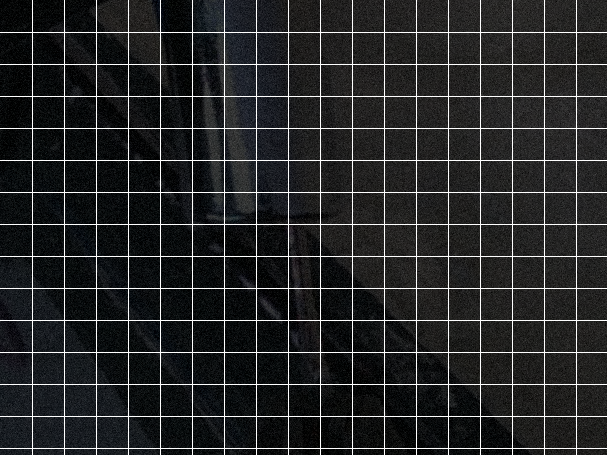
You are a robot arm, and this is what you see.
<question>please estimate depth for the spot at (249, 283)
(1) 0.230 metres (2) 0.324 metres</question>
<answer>2</answer>
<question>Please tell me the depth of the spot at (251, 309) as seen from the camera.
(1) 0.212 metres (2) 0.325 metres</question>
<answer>2</answer>
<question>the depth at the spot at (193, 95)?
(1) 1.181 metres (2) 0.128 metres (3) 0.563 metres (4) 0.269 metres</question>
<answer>2</answer>
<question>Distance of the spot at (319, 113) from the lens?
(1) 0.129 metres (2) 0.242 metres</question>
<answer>1</answer>
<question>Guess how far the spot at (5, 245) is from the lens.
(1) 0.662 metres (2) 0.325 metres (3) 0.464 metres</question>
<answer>3</answer>
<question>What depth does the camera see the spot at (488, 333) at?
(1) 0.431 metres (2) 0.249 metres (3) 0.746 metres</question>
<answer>2</answer>
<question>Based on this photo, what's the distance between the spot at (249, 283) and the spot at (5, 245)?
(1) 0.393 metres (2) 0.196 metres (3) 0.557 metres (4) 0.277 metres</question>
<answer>2</answer>
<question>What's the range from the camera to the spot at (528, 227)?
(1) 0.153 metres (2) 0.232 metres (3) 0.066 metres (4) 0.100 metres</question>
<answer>2</answer>
